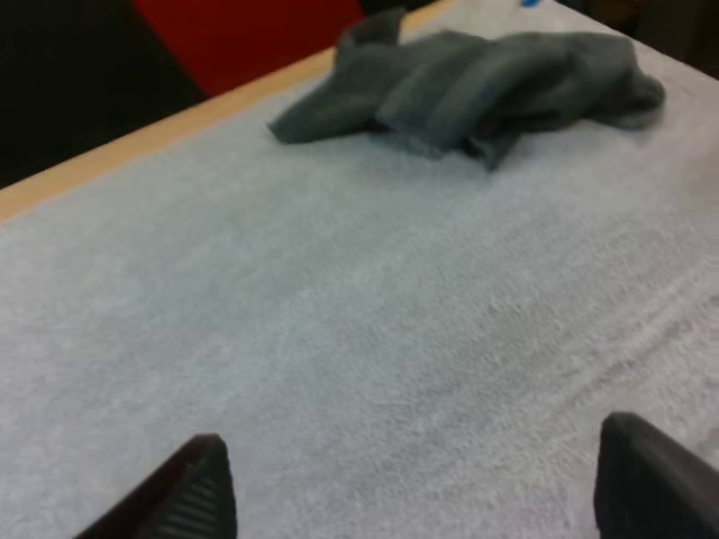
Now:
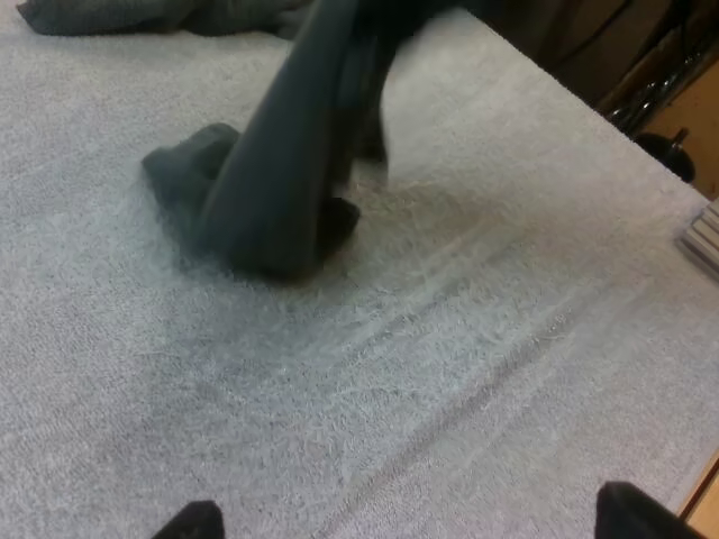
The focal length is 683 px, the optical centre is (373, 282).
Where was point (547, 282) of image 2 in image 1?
out of view
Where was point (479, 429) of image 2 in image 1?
out of view
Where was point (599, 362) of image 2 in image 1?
out of view
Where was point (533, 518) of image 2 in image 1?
out of view
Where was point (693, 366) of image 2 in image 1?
out of view
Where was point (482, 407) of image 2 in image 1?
out of view
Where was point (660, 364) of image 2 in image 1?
out of view
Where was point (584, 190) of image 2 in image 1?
out of view
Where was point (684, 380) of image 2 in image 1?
out of view
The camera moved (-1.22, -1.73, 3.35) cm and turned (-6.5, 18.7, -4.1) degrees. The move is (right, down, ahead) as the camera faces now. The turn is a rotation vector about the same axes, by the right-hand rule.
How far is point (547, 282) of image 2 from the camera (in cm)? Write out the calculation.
Match in image 1: out of view, so can't triangulate
Depth ≈ 46.4 cm
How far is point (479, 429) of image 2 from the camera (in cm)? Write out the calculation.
Match in image 1: out of view, so can't triangulate
Depth ≈ 38.7 cm
